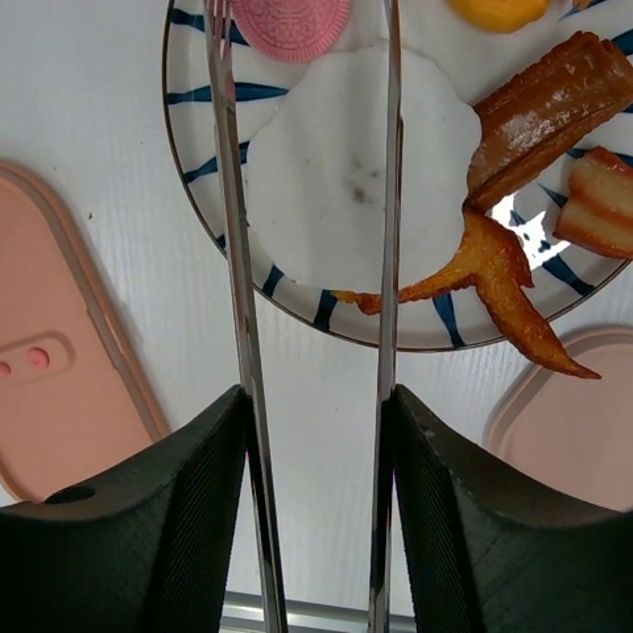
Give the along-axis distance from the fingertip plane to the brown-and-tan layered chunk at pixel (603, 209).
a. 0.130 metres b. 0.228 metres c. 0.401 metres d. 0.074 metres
d
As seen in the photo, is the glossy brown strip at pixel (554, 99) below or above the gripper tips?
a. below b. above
b
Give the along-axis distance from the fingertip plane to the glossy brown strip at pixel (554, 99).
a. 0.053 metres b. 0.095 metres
b
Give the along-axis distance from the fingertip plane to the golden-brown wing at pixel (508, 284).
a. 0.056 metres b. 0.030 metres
a
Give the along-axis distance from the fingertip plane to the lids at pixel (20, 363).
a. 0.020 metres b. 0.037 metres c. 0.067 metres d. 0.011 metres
c
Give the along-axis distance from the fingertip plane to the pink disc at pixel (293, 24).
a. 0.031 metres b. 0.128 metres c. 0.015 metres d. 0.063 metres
b
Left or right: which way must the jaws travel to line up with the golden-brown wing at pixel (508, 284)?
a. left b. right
b
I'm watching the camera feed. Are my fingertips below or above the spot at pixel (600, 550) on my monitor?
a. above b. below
a
